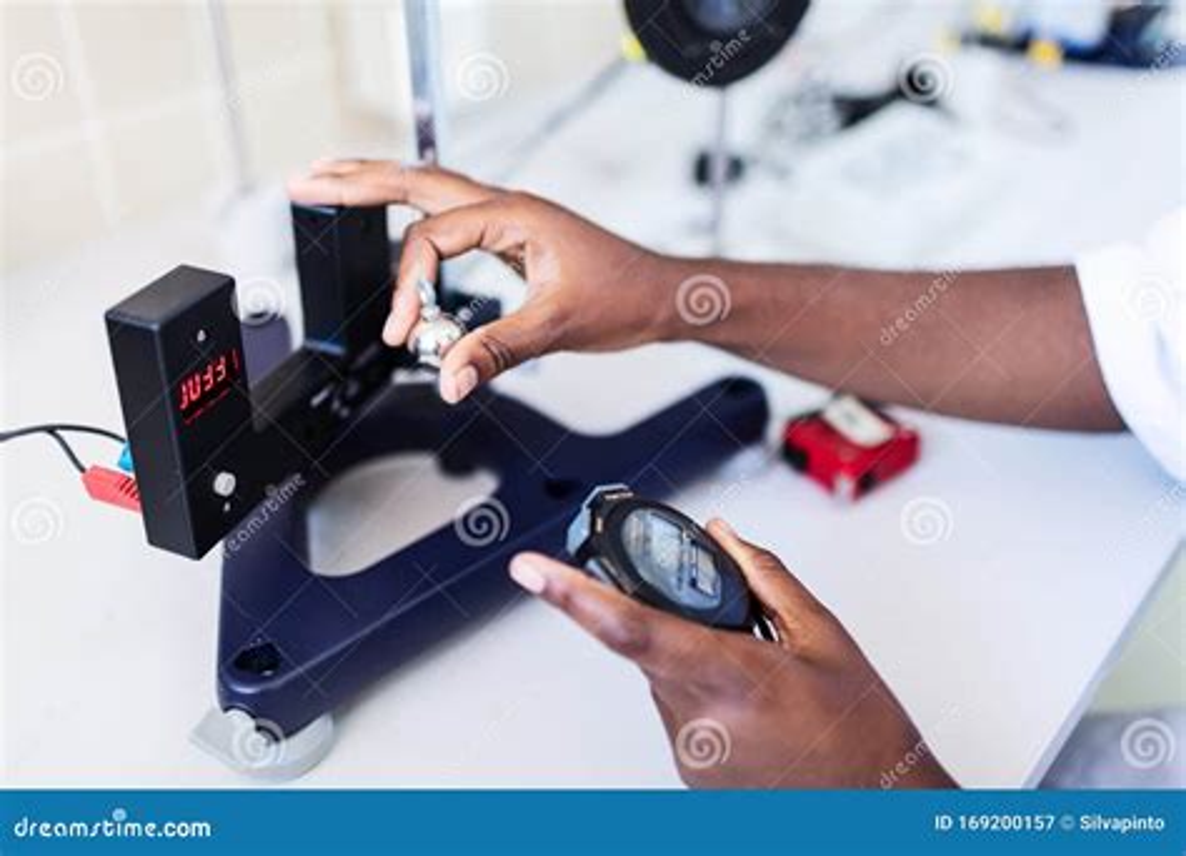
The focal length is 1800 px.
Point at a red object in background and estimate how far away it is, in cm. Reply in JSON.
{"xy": [846, 454], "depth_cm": 77.4}
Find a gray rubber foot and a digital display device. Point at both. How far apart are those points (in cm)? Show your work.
Gray rubber foot: at (263, 744), depth ≈ 64.8 cm
Digital display device: at (661, 561), depth ≈ 59.5 cm
Gap in the image plane ≈ 15.8 cm
Depth gap = 64.8 - 59.5 = 5.3 cm
Distance = √(gap in the image plane² + depth gap²) = √(15.8² + 5.3²) = 16.7 cm
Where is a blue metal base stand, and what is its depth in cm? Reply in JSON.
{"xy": [454, 564], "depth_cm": 69.0}
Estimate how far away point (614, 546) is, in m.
0.586
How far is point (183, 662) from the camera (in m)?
0.690
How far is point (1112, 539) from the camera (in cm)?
76.4
